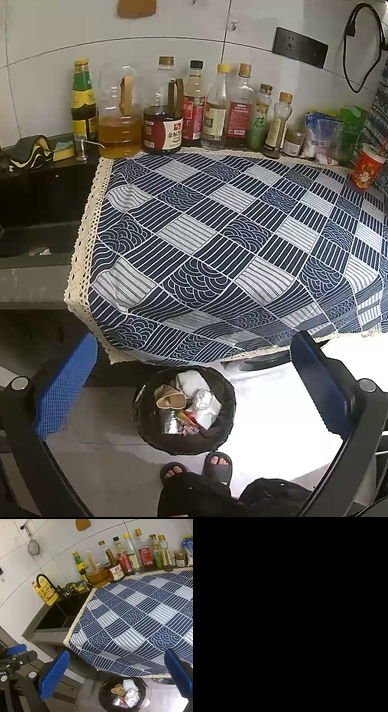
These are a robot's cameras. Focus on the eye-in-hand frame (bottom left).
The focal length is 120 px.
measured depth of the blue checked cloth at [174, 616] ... 0.309m
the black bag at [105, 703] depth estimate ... 0.515m
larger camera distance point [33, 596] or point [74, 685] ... point [74, 685]
